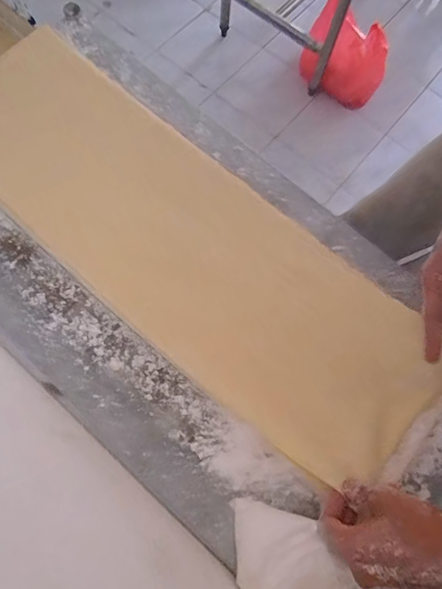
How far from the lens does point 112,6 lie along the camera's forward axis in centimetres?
156.6

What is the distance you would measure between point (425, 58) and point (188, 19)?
1.03m

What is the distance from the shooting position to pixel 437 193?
0.71 m

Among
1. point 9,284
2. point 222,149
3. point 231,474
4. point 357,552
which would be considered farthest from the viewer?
point 222,149

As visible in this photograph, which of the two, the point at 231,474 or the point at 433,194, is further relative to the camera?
the point at 433,194

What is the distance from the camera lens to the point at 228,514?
1.350 feet

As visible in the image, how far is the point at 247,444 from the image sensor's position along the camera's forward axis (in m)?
0.44

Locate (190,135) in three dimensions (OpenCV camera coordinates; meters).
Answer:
(-0.041, -0.216, 0.534)

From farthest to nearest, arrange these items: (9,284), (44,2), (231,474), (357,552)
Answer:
1. (44,2)
2. (9,284)
3. (231,474)
4. (357,552)

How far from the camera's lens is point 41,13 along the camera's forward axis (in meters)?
1.33

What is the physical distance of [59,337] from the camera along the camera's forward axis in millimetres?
457

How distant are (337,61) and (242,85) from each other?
360 mm

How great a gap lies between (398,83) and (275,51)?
568 mm

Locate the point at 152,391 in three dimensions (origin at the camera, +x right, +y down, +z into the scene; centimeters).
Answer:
(-7.8, 11.0, 44.9)

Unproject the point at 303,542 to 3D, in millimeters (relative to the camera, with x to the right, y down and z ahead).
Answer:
(77, 233, 376)

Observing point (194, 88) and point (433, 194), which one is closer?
point (433, 194)

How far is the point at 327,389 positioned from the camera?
45.5 centimetres

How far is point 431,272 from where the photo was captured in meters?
0.41

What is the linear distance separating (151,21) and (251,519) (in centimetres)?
179.8

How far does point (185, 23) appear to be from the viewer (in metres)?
1.59

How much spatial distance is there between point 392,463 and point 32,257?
47.4 centimetres

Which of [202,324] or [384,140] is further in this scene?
[384,140]

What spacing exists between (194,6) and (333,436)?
180.2 cm
